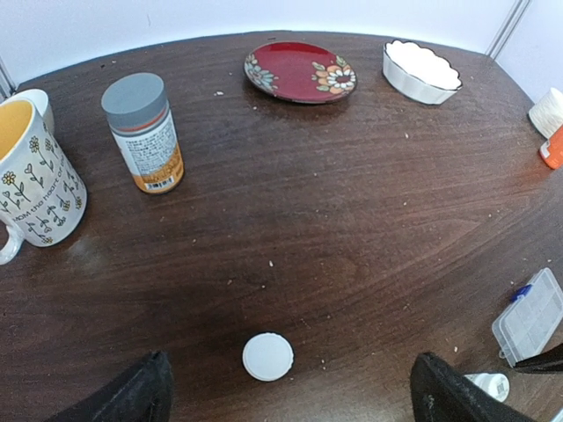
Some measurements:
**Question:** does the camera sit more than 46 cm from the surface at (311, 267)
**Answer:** no

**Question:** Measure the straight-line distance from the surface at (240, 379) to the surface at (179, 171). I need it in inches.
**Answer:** The distance is about 7.7 in.

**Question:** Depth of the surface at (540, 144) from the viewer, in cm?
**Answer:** Maybe 43.5 cm.

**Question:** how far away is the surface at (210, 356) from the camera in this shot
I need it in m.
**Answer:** About 0.211 m.

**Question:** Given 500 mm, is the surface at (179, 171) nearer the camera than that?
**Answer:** yes

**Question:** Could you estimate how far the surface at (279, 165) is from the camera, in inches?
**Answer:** About 12.1 in.

